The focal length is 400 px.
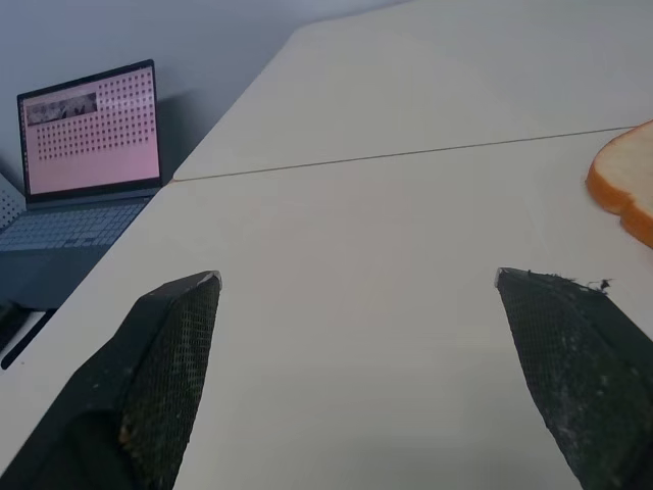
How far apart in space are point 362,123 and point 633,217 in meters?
0.212

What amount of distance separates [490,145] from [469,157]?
1.9 centimetres

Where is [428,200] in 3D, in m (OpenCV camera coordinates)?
(0.058, -0.028, 0.237)

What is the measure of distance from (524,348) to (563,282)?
1.8 cm

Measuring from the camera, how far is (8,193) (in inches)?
32.38

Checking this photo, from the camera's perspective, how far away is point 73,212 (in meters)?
0.786

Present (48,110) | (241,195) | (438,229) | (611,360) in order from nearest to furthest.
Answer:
(611,360) → (438,229) → (241,195) → (48,110)

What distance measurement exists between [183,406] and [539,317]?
72mm

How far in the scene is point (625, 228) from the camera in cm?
18.6

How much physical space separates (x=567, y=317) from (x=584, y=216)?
15.2 cm

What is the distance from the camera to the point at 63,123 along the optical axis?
0.757 metres

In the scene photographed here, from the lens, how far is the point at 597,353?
0.210ft

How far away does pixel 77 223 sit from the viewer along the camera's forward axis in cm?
75.1

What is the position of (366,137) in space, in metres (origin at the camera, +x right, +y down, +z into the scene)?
(0.030, -0.088, 0.317)

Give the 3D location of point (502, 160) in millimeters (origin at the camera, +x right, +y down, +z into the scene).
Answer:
(108, -55, 250)

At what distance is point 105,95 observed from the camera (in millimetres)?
730

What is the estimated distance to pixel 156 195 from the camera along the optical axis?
33.1 cm

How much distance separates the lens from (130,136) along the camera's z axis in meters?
0.738

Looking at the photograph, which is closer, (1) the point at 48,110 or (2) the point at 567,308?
(2) the point at 567,308

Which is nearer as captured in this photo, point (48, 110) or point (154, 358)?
point (154, 358)

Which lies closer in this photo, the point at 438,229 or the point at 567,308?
the point at 567,308

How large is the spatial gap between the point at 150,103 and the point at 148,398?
77.1cm

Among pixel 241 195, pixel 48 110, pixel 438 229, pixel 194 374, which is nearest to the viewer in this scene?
pixel 194 374
